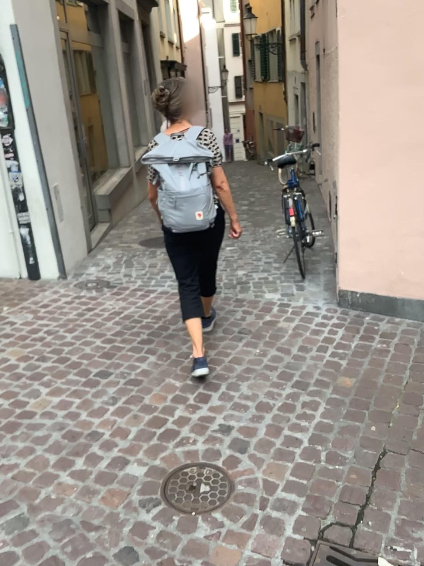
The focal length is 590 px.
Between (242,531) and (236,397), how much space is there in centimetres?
88

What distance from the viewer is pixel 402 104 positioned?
340 cm

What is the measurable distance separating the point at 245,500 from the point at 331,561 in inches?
16.0

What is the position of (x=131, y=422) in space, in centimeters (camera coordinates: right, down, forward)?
(-38, 66, 289)

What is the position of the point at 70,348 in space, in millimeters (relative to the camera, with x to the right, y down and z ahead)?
(-855, 391, 3647)

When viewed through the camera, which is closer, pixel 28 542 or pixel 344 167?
pixel 28 542

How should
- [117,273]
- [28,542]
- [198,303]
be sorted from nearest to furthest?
[28,542]
[198,303]
[117,273]

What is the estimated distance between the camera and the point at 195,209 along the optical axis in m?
3.00

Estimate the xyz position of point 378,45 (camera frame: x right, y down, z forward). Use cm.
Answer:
(97, -138, 338)

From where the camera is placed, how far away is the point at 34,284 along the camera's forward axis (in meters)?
4.79

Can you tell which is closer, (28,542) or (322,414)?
(28,542)

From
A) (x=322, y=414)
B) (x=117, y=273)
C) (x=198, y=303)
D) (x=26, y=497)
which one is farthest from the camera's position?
(x=117, y=273)

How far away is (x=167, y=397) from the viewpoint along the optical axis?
3083 mm

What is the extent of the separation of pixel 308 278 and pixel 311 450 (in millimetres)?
2114

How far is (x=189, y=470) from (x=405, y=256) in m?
1.99

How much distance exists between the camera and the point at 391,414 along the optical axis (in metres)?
2.85

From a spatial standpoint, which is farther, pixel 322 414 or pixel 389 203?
pixel 389 203

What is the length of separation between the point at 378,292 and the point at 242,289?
102 centimetres

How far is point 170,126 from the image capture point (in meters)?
3.08

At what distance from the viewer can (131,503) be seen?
2.38 m

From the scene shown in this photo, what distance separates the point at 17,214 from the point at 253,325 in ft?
7.36

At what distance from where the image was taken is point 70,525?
2.27m

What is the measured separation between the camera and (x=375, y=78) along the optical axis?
345 cm
